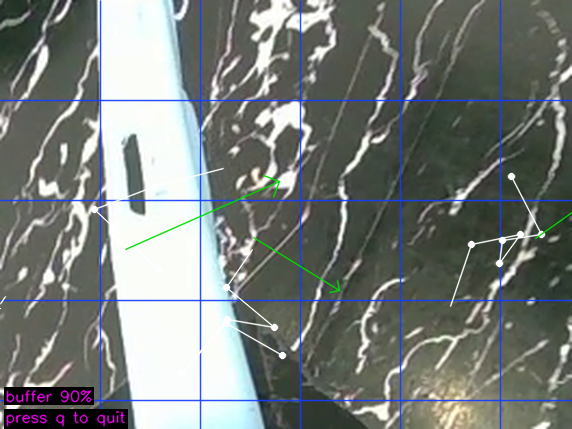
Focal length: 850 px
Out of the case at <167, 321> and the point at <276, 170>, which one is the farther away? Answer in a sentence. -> As for the case at <167, 321> and the point at <276, 170>, the farther away is the point at <276, 170>.
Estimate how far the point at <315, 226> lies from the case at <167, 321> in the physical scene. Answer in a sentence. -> The estimated distance from the point at <315, 226> to the case at <167, 321> is 10.6 inches.
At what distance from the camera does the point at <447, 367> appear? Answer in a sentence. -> The point at <447, 367> lies at roughly 12.2 inches from the camera.
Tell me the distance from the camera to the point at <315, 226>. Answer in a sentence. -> The picture puts the point at <315, 226> at a depth of 14.0 inches.
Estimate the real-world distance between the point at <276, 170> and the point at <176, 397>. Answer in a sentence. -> The vector from the point at <276, 170> to the point at <176, 397> has a length of 11.6 inches.
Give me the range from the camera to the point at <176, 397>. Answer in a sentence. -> The point at <176, 397> has a depth from the camera of 3.2 inches.
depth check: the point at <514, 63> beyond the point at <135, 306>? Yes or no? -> yes
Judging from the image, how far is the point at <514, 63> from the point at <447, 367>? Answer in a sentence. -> As the crow flies, the point at <514, 63> to the point at <447, 367> is 4.6 inches.
